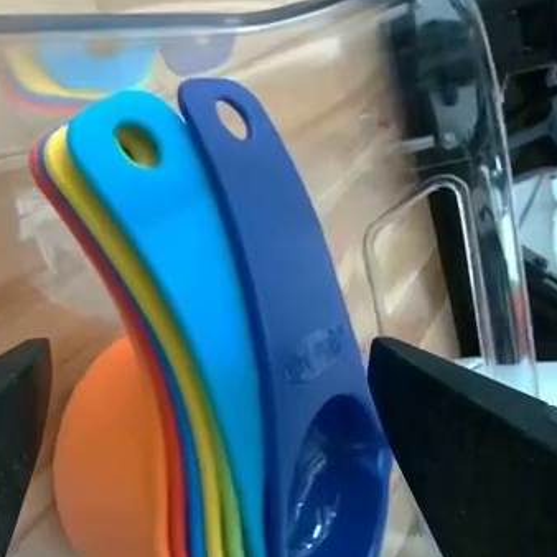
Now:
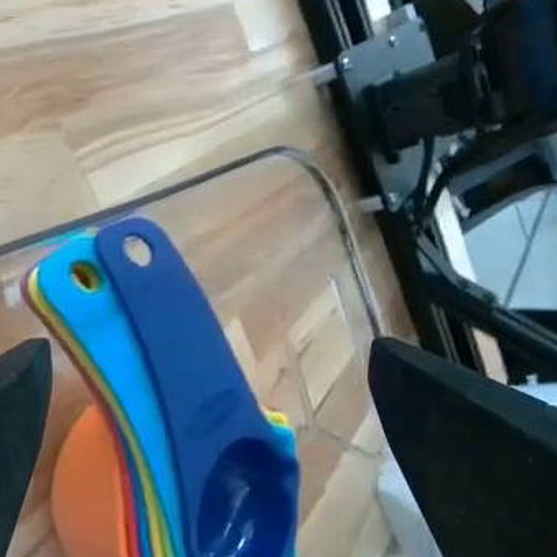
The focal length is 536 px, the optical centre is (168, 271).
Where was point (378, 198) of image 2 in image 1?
[430, 138]
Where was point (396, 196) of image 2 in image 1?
[452, 136]
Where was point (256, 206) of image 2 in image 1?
[304, 130]
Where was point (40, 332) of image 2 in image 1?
[48, 247]
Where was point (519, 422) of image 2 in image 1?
on the gripper
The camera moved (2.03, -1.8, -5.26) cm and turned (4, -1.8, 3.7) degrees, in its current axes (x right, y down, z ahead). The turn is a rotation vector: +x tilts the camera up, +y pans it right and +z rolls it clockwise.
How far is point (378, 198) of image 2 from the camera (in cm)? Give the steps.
Match in image 1: (430, 138)
Lens distortion: small
Without the rotation = (430, 138) rotated by (-4, 1.8, -3.7) degrees = (439, 158)
Parallax in x = 439 - 378 = 61 px
Pixels from centre = 439 - 168 = 271 px
Depth = (focal length * move right - pixels from centre * move ahead) / parallax = (536 * 2.03 - 271 * (-5.26)) / 61 = (1088.08 - (-1425.46)) / 61 = 2513.54 / 61 = 41.2 cm
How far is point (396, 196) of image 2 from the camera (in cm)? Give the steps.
Match in image 1: (452, 136)
Lens distortion: small
Without the rotation = (452, 136) rotated by (-4, 1.8, -3.7) degrees = (461, 155)
Parallax in x = 461 - 396 = 65 px
Pixels from centre = 461 - 168 = 293 px
Depth = (focal length * move right - pixels from centre * move ahead) / parallax = (536 * 2.03 - 293 * (-5.26)) / 65 = (1088.08 - (-1541.18)) / 65 = 2629.26 / 65 = 40.5 cm
